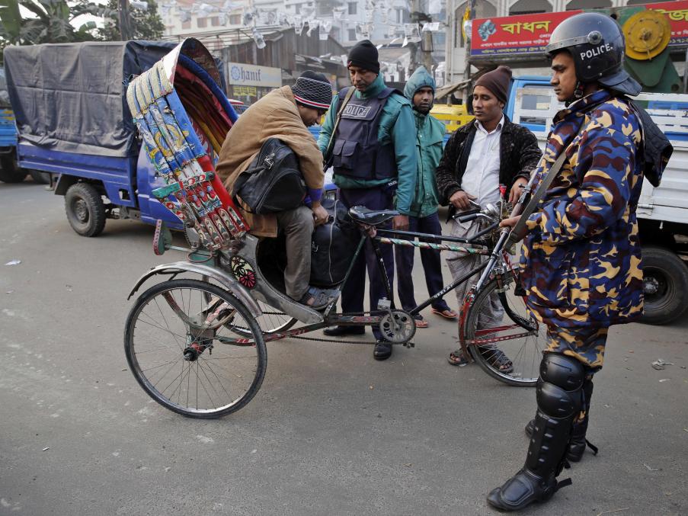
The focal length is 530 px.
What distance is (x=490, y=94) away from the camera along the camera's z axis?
3329 millimetres

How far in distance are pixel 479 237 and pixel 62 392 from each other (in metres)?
2.70

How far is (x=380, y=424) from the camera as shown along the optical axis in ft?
9.63

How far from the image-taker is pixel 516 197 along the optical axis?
3074 mm

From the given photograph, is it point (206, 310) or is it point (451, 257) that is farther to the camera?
point (451, 257)

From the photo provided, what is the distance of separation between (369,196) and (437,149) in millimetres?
860

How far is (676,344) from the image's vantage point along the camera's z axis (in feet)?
13.3

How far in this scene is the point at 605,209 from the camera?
6.40 feet

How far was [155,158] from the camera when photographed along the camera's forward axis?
2807mm

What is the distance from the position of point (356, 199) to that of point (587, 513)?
7.90 ft

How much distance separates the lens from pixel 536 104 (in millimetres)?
5894

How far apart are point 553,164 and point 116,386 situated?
2.81 meters

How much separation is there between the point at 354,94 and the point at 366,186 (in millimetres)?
665

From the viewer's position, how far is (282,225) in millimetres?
2985

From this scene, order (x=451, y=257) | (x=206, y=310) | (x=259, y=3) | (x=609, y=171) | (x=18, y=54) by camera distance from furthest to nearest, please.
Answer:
1. (x=259, y=3)
2. (x=18, y=54)
3. (x=451, y=257)
4. (x=206, y=310)
5. (x=609, y=171)

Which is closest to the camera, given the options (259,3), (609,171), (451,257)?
(609,171)

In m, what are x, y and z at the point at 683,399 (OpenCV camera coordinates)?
(2.06, 0.86, 3.22)

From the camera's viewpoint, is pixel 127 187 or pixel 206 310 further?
pixel 127 187

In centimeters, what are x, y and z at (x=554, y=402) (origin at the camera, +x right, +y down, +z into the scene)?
(86, 60, 218)

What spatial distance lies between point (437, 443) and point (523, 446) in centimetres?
44

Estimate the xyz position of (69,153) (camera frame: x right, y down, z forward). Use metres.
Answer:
(-3.86, -1.47, 7.41)

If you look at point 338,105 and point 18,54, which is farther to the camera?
point 18,54

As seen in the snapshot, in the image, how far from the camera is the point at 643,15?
8462mm
